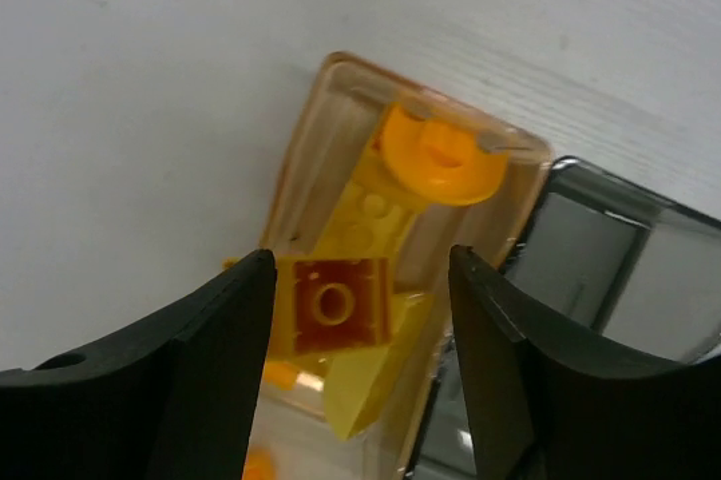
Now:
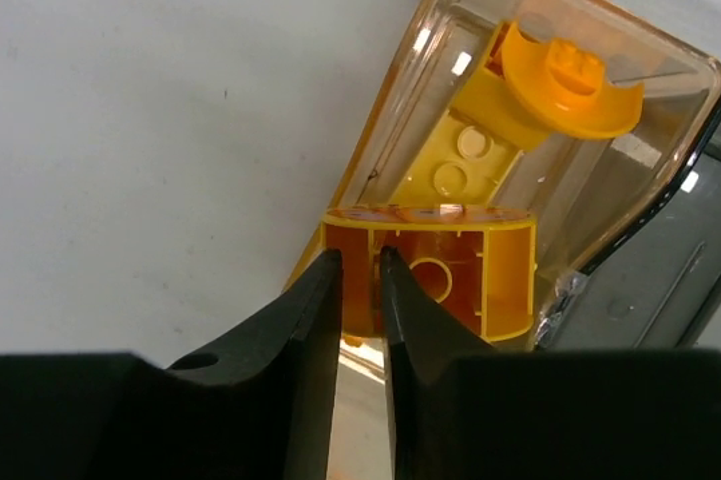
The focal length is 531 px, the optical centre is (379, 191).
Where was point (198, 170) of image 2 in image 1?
[143, 242]
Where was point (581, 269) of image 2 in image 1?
hidden
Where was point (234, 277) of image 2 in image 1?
hidden
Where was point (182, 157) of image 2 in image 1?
[128, 231]
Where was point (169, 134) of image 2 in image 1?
[115, 212]
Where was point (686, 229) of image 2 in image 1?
[570, 267]
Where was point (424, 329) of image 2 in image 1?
on the gripper
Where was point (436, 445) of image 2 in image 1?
on the gripper
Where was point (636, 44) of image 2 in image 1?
[488, 128]
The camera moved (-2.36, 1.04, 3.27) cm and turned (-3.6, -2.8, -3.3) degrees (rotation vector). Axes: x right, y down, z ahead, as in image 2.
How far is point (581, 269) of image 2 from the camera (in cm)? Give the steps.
Same point in image 1: hidden, so can't triangulate
Depth by eye: about 17.3 cm
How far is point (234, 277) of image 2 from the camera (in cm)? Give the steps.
Same point in image 1: hidden, so can't triangulate
Depth by eye: about 21.9 cm
